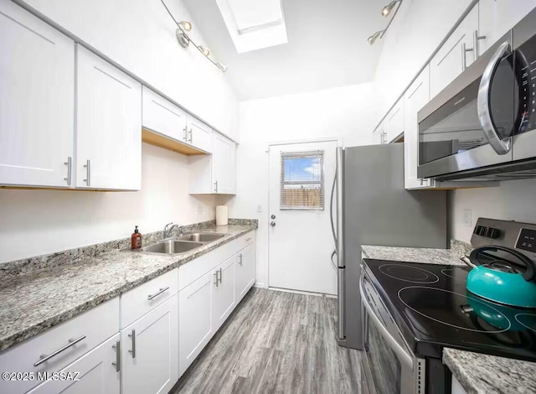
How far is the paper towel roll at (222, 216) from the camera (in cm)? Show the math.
Edge pixels: (221, 205), (221, 226)
Actual span: about 30.4 cm
Apparent span = 226 - 205 = 21 px
Focal length: about 210 px
Distance = focal length * actual span / apparent span = 210 * 30.4 / 21 = 304.0 cm
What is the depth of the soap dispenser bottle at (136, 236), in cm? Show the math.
Edge pixels: (136, 225), (136, 249)
Actual span: about 19.8 cm
Apparent span = 249 - 225 = 24 px
Distance = focal length * actual span / apparent span = 210 * 19.8 / 24 = 173.2 cm
